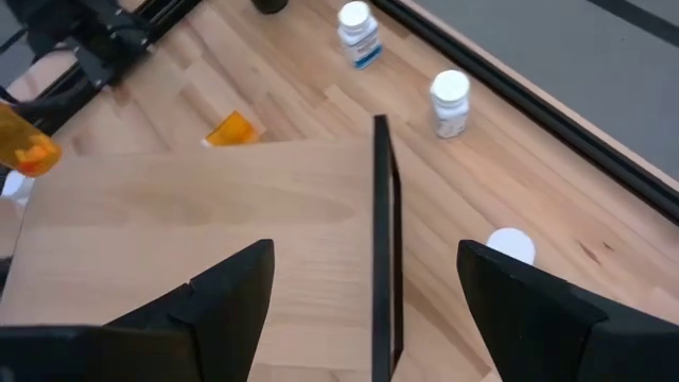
[INFO] 3D distance between pixel (365, 111) and pixel (449, 56): 13.9 cm
[INFO] pixel (472, 129) camera range: 44.4 cm
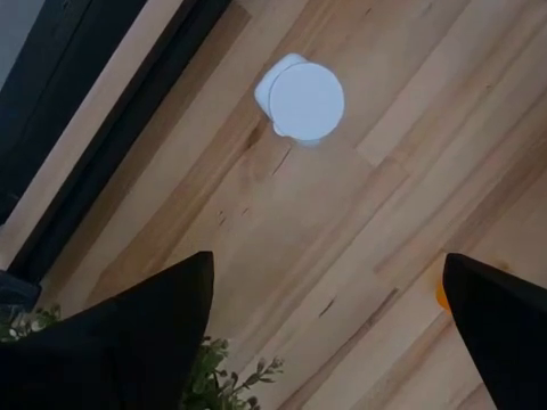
[INFO] 3D distance between pixel (328, 123) and pixel (63, 244): 21.4 cm
[INFO] pixel (464, 40) camera range: 25.9 cm
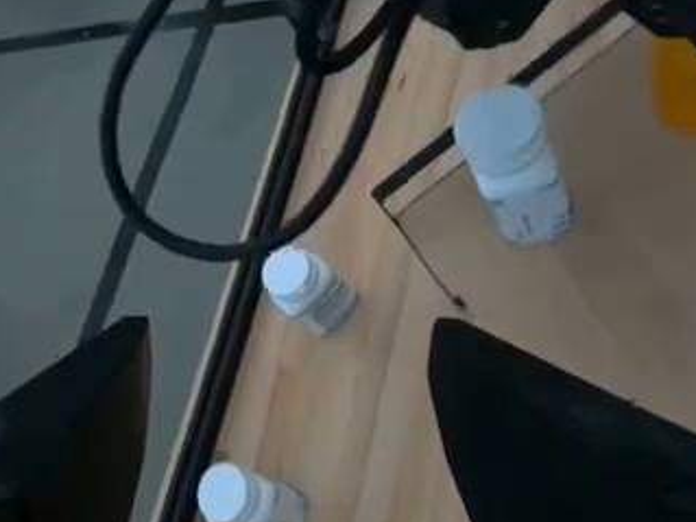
[INFO] 3D distance between pixel (280, 14) and pixel (160, 370): 111.1 cm
[INFO] pixel (452, 186) camera range: 42.1 cm
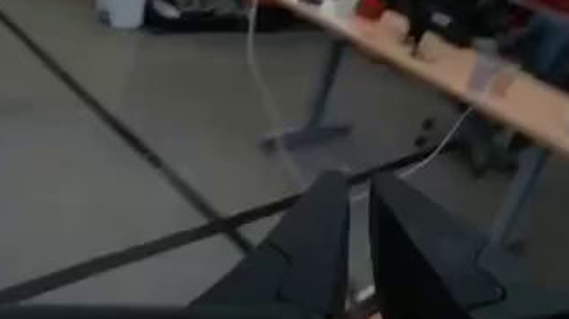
[INFO] 3D distance between pixel (113, 2) and pixel (129, 163): 189.7 cm
[INFO] pixel (120, 195) camera range: 237.8 cm
